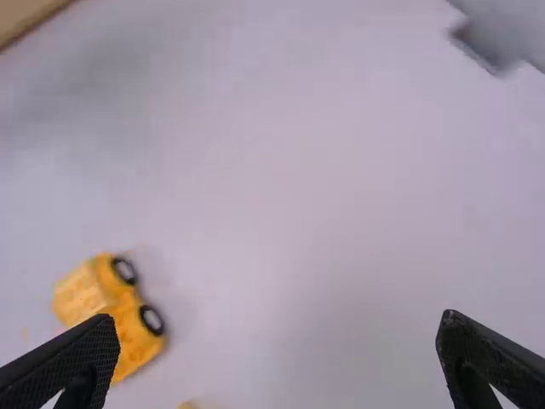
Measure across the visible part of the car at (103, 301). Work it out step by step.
Physical size ≈ 8.8 cm
Endpoints: (78, 268), (148, 361)
Size in the image = sqrt((148 - 78)^2 + (361 - 268)^2) = 116 px
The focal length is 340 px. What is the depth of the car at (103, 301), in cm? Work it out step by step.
Depth = focal length * physical size / size in the image = 340 * 8.8 / 116 = 25.8 cm
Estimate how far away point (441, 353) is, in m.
0.093
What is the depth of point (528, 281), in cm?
24.7
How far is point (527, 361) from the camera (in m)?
0.064
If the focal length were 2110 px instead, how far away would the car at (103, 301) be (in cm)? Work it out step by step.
Depth = focal length * physical size / size in the image = 2110 * 8.8 / 116 = 160.1 cm
